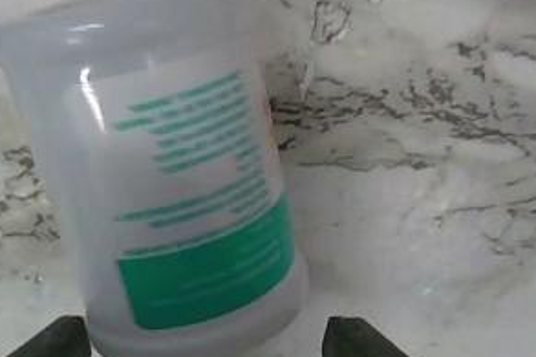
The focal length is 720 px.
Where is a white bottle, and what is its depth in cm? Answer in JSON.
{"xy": [136, 81], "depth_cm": 11.7}
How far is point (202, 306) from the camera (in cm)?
13.1
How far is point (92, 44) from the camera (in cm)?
11.5
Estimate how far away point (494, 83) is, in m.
0.153
